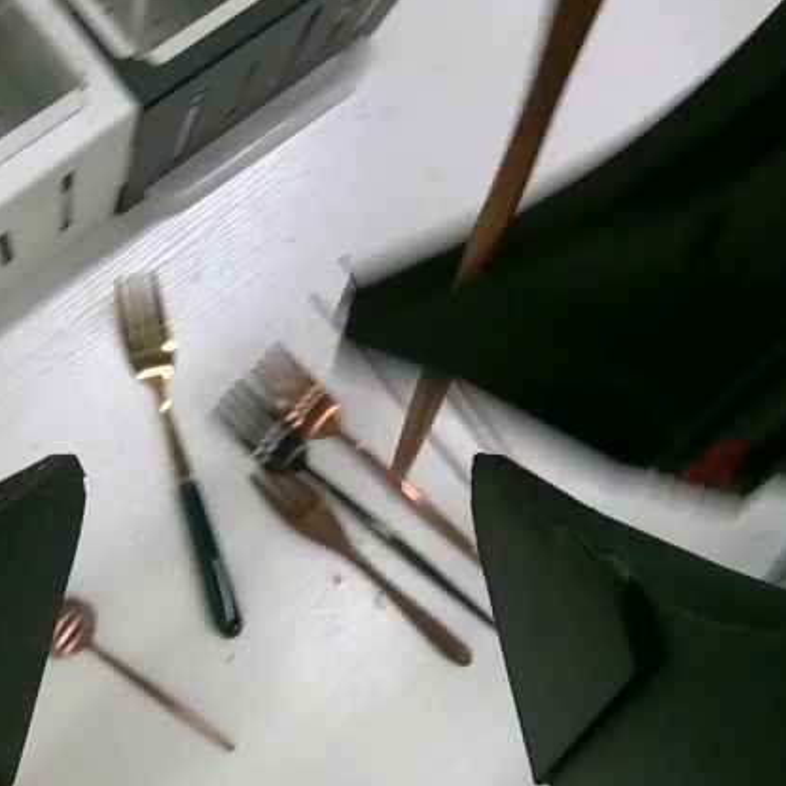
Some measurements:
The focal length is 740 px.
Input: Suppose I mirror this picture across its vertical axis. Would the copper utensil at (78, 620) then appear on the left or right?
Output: right
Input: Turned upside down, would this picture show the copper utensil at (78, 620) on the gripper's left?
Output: no
